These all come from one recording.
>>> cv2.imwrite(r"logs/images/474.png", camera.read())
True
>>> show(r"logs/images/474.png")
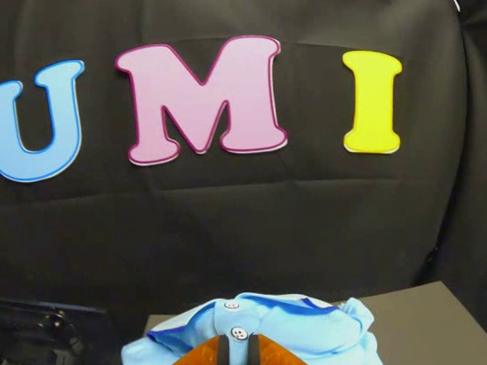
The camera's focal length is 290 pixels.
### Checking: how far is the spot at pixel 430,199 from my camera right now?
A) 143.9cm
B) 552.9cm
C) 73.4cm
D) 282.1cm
C)

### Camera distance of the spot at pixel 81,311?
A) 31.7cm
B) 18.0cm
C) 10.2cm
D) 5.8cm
A)

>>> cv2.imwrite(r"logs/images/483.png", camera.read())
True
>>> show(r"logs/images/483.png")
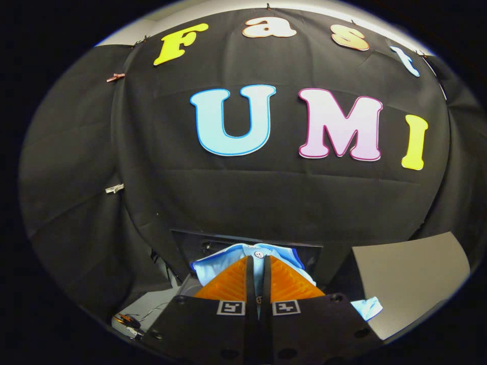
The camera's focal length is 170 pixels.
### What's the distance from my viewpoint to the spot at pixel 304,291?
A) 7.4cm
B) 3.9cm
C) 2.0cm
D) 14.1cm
A)

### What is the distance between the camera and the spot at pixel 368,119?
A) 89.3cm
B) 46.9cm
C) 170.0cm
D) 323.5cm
B)

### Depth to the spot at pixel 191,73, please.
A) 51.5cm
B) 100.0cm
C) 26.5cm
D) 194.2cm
A)

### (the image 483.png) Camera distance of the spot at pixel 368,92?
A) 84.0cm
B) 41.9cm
B)

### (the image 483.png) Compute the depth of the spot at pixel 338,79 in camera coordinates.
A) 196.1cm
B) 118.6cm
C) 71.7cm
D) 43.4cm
D)

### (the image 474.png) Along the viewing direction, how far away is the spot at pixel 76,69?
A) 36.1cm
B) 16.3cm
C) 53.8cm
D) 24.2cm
C)

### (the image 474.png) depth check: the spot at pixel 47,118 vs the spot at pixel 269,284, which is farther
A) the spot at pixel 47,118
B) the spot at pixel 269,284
B)

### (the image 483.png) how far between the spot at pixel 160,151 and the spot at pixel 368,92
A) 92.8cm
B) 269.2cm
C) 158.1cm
A)

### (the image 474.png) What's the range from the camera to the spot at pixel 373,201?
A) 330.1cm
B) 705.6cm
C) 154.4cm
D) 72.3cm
D)

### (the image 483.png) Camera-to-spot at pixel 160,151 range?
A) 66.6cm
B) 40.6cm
A)

